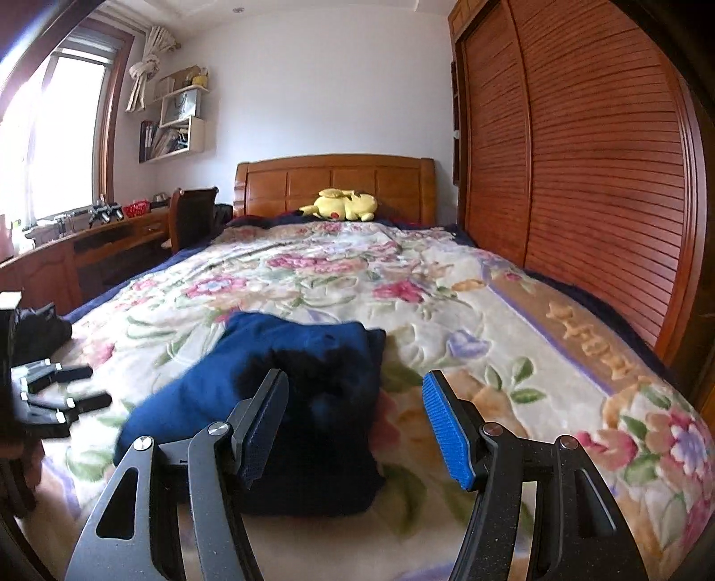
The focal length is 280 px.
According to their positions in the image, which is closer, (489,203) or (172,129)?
(489,203)

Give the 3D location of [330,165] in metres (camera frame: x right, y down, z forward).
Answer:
(-0.173, -0.963, 1.718)

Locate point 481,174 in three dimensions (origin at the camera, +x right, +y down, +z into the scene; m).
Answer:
(0.657, -0.678, 1.212)

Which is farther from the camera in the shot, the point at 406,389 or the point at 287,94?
the point at 287,94

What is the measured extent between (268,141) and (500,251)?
1.733 meters

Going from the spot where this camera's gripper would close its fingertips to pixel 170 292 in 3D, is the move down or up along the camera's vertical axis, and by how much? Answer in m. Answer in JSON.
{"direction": "up", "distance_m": 0.075}

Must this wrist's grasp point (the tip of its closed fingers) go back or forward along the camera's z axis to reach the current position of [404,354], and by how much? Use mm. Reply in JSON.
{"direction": "forward", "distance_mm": 277}

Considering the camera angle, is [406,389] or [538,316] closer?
[406,389]

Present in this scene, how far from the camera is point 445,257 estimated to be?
902 millimetres

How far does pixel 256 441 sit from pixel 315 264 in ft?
3.095

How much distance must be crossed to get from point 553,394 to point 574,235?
53.7 cm

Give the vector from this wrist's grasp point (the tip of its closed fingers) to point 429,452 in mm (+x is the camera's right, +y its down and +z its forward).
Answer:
(68, 100, 92)

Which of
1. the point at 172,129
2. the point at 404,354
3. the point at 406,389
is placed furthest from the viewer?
the point at 172,129

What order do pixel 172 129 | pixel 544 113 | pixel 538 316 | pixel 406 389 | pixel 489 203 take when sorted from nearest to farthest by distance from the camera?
pixel 406 389
pixel 538 316
pixel 544 113
pixel 489 203
pixel 172 129

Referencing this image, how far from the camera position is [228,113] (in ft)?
5.236

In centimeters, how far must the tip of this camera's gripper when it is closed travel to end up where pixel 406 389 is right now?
19.9

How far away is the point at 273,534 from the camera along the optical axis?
0.152 meters

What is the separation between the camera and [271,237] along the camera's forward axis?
1463mm

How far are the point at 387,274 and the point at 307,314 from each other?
0.343 metres

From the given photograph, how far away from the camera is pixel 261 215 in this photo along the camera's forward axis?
1.790 m

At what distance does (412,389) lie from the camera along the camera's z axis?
308 mm

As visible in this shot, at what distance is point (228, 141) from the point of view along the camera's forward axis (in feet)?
5.562

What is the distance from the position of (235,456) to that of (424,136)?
83.26 inches

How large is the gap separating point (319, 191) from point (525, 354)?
5.544ft

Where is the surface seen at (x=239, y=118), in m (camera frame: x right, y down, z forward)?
(-0.888, -1.433, 1.623)

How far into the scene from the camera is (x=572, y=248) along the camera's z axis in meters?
0.587

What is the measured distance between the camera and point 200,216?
4.512ft
